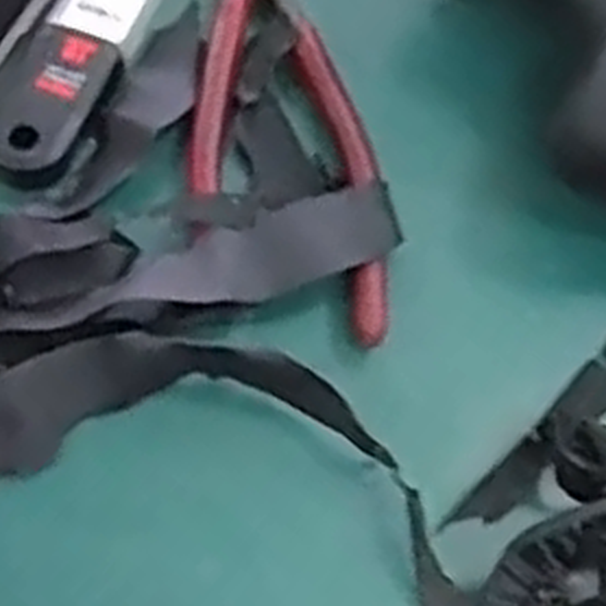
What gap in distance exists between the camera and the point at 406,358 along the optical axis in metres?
0.345

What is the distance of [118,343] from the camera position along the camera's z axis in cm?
32.6

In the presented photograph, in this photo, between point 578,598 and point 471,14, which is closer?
point 578,598

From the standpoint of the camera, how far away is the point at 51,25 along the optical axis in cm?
37.5

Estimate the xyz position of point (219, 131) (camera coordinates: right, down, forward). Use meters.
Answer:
(-0.024, -0.049, 0.366)

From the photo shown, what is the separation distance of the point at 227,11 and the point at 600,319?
0.470 feet

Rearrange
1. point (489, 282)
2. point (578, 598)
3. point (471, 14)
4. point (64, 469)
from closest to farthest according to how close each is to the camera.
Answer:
point (578, 598) < point (64, 469) < point (489, 282) < point (471, 14)

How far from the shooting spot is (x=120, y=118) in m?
0.368

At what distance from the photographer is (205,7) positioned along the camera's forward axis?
388 mm

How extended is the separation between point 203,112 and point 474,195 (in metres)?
0.082

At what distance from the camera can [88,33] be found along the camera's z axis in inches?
14.77

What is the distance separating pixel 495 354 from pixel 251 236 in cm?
7.3

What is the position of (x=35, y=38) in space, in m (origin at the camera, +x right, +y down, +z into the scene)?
(-0.078, -0.077, 0.373)

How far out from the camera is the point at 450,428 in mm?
335

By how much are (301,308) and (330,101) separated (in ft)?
0.212

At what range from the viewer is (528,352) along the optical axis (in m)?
0.347

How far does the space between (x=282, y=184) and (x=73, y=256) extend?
2.48 inches

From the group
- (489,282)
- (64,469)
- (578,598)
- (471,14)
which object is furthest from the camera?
(471,14)

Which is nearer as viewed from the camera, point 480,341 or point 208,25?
point 480,341

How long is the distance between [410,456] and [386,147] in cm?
9.7

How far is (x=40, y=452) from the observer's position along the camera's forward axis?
0.325 m

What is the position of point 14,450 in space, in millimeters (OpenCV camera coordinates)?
(-74, 37, 323)
